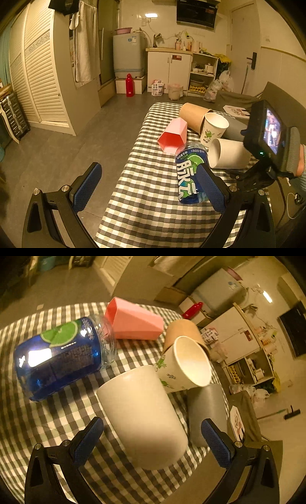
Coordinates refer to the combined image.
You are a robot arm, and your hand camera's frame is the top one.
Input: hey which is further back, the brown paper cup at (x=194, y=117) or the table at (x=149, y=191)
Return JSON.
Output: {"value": "brown paper cup"}
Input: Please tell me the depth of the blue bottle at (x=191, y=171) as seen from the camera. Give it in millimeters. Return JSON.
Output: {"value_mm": 178}
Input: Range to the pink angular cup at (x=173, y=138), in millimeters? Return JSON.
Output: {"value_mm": 267}
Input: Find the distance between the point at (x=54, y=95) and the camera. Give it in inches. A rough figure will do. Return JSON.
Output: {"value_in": 33}
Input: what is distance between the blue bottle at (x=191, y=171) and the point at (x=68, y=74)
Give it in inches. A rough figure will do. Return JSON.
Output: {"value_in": 48}
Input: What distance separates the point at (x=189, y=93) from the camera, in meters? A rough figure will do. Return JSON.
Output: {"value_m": 1.95}
